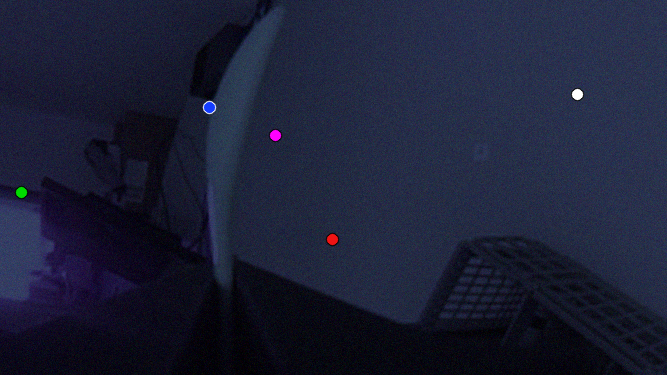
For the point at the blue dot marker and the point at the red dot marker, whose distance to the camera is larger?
The point at the blue dot marker, by depth.
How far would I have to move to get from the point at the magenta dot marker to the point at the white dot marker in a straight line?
Close to 23.0 inches.
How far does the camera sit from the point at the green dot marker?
The depth is 94.5 inches.
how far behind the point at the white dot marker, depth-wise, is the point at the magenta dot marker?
Roughly 19.8 inches farther from the camera.
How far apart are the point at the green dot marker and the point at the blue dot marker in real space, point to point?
Estimated: 70.2 inches.
